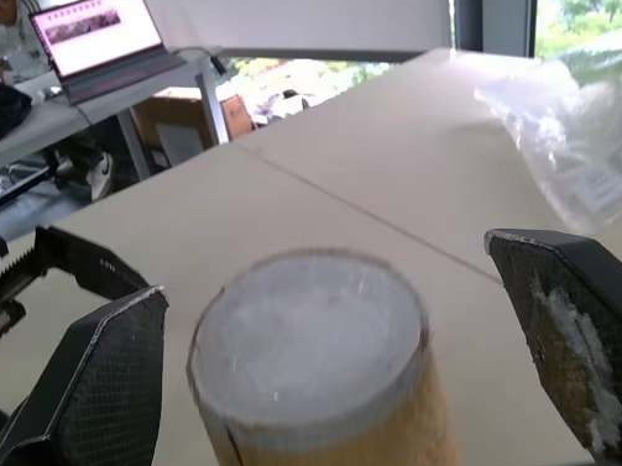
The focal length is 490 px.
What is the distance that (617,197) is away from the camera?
360mm

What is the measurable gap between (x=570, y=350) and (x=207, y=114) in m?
1.43

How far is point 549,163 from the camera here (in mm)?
413

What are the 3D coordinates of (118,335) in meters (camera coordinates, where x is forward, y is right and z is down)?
(0.079, -0.032, 0.017)

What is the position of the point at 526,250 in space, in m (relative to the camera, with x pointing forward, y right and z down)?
(0.088, 0.038, 0.003)

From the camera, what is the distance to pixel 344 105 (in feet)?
2.32

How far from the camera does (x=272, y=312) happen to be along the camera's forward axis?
0.10 m

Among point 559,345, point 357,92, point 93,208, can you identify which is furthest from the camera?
point 357,92

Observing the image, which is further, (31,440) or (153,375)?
(153,375)

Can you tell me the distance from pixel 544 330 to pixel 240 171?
514 mm

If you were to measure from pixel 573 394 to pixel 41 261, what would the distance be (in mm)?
212

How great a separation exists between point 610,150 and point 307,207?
0.820 feet

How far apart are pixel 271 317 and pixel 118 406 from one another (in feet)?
0.11

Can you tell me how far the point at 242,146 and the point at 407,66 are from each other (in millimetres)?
352

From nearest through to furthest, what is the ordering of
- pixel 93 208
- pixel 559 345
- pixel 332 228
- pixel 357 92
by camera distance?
pixel 559 345
pixel 332 228
pixel 93 208
pixel 357 92

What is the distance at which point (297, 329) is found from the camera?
92 mm

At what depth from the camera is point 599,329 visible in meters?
0.07

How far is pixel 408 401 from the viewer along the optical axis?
0.08 metres

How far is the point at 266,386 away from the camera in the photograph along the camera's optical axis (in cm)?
8.3

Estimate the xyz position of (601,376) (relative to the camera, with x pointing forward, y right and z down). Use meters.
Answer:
(0.068, 0.040, 0.020)

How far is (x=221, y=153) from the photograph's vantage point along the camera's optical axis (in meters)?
0.63

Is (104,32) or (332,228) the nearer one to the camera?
(332,228)

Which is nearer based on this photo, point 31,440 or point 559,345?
point 31,440
